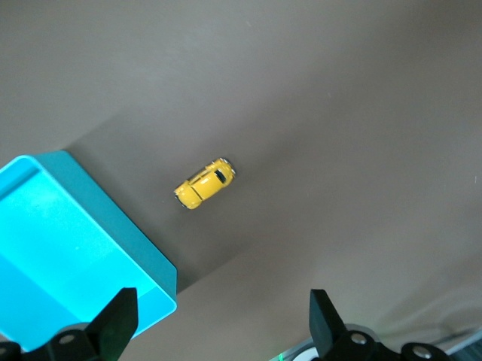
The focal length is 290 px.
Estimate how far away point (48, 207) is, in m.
0.503
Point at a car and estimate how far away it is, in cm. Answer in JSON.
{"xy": [205, 184], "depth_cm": 48.5}
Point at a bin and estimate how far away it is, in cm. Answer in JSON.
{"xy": [139, 239], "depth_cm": 51.0}
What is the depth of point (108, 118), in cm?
47.1
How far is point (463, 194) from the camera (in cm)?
58.9
